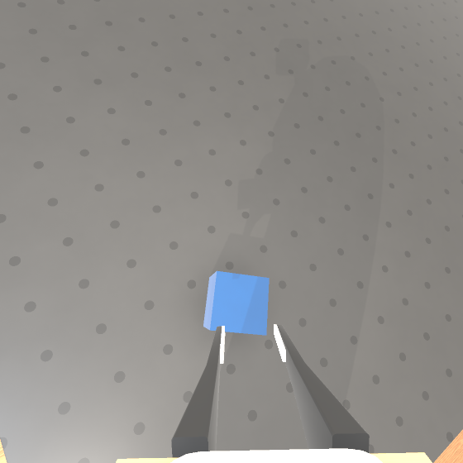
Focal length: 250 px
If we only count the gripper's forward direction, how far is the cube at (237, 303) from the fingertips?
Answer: The cube at (237, 303): 5.2 cm.
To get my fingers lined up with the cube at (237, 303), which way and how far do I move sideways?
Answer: 0.7 cm left, more or less.
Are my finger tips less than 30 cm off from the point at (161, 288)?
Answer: Yes.
